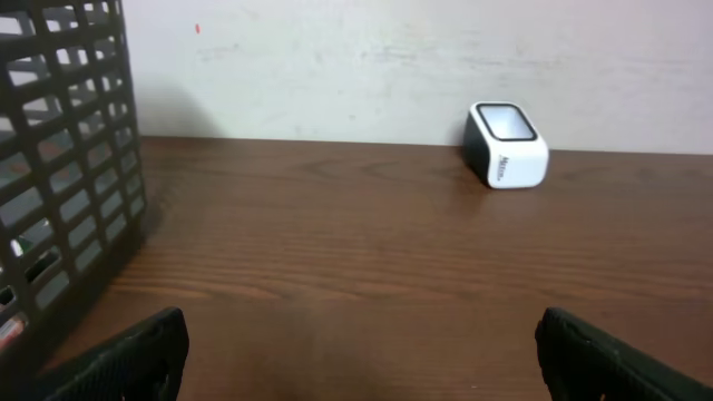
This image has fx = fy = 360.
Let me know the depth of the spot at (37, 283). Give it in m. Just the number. 0.221
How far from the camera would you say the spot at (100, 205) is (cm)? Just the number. 27.3
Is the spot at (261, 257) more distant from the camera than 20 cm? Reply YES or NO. YES
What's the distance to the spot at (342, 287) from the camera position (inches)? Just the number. 13.0
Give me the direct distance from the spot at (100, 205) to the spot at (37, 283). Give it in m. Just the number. 0.070
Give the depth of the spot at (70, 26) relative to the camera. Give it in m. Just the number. 0.228
